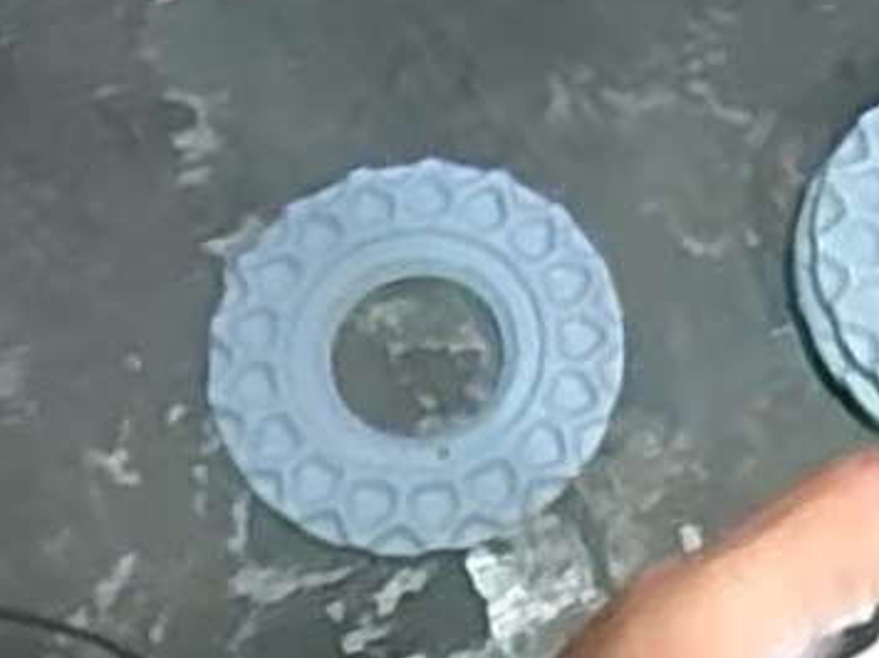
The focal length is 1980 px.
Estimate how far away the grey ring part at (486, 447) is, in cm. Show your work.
Edge pixels: (207, 359), (626, 359)
Physical size ≈ 17.2 cm
Size in the image = 626 - 207 = 419 px
Distance = focal length * physical size / size in the image = 1980 * 17.2 / 419 = 81.3 cm
